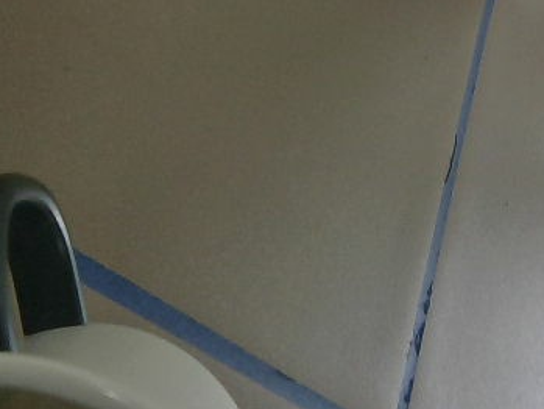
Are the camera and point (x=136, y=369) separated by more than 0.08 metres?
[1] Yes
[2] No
1
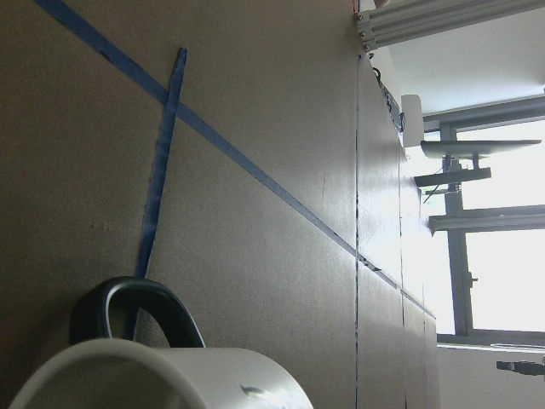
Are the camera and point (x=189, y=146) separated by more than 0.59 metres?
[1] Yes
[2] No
2
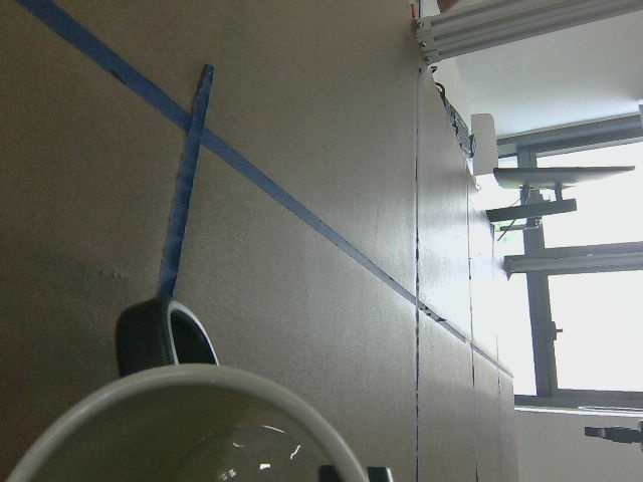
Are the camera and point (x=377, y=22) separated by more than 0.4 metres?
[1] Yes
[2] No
1
